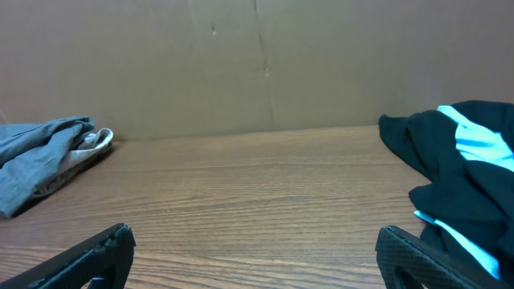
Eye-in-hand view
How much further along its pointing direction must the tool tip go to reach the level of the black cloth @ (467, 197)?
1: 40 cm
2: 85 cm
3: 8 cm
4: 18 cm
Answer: 4
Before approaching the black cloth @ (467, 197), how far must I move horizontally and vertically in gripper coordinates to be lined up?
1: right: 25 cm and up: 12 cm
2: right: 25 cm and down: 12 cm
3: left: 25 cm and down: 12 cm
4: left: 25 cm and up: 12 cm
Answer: 2
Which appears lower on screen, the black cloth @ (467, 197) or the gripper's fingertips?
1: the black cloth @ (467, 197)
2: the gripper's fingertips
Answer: 2
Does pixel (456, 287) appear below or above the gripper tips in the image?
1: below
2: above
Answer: 1
